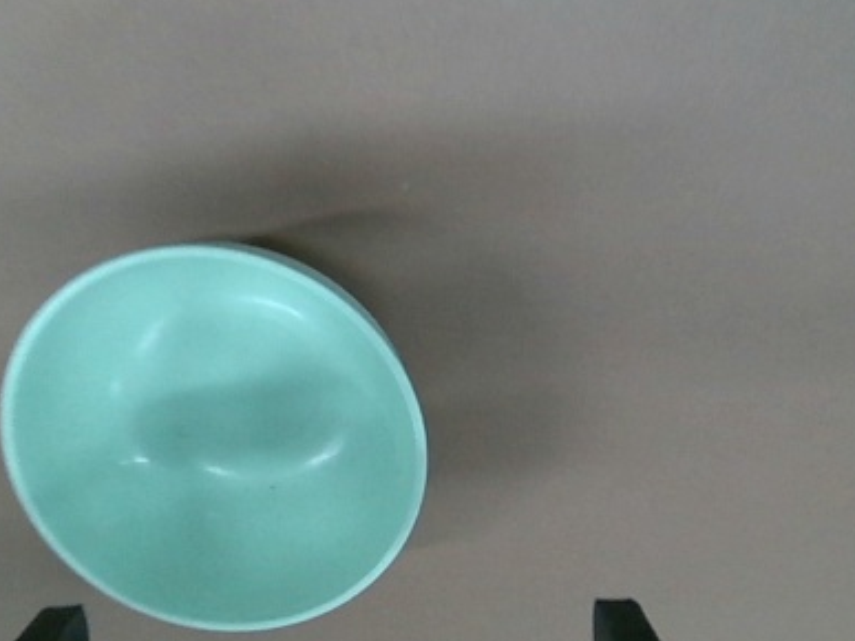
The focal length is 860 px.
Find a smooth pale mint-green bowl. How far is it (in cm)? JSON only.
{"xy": [213, 440], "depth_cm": 32.3}
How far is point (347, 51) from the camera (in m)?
0.276
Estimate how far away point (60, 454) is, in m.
0.293
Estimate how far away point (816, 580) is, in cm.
32.8
